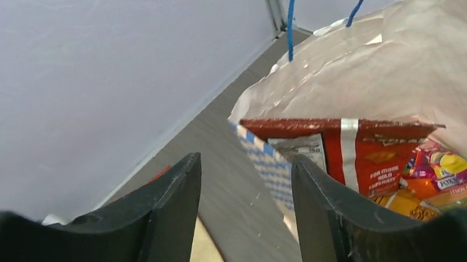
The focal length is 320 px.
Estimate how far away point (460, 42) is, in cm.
35.2
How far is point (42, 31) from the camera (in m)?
0.493
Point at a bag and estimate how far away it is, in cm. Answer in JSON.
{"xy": [429, 57], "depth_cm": 40.1}
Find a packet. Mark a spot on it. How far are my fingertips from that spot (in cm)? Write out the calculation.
Where the fingertips would meet: at (245, 160), depth ≈ 14.9 cm
Packet: at (438, 175), depth ≈ 40.6 cm
Ahead = object depth − fingertip depth = 40.6 − 14.9 = 25.7 cm
Right of the fingertips ≈ 24.3 cm
Down from the fingertips ≈ 5.1 cm
Total distance = √(ahead² + right² + down²) = √(25.7² + 24.3² + 5.1²) = 35.7 cm
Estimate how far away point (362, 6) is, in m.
0.608
